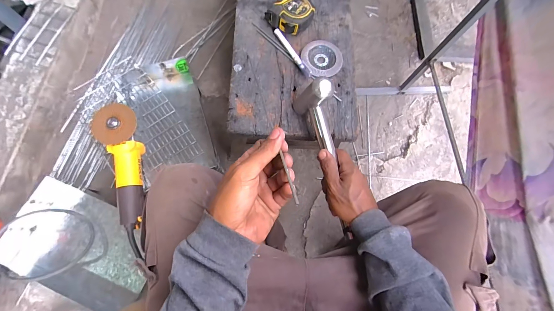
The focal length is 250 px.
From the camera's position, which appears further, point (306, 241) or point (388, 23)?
point (388, 23)

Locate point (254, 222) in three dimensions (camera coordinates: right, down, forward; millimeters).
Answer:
(-25, 73, 275)

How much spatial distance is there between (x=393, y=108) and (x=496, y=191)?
412 millimetres

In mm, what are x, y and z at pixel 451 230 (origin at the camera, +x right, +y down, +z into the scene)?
(244, 104, 353)

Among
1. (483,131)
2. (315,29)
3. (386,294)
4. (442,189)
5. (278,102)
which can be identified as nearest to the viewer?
(386,294)

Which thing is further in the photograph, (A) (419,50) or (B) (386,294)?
(A) (419,50)

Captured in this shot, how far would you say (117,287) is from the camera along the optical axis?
0.669 m

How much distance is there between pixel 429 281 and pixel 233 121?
38.3cm

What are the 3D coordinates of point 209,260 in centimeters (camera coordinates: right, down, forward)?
(-6.4, 10.1, 24.2)

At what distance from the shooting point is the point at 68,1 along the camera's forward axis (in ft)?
2.901

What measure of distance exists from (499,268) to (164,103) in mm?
955

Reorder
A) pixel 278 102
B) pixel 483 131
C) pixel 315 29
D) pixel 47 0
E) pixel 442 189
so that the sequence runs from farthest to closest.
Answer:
1. pixel 47 0
2. pixel 483 131
3. pixel 315 29
4. pixel 278 102
5. pixel 442 189

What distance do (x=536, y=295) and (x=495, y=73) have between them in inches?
23.10

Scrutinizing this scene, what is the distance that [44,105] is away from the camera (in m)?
0.807

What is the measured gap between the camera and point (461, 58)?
0.960 meters

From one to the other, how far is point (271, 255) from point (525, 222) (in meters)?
0.609

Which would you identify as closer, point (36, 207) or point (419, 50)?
point (36, 207)

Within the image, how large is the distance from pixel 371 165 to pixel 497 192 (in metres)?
0.332

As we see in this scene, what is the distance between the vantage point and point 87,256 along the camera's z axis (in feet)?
2.147

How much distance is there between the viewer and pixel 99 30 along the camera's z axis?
96.8 cm

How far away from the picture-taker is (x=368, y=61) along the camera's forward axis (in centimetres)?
96.8

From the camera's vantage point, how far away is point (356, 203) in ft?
1.197

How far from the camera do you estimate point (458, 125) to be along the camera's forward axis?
3.013 ft
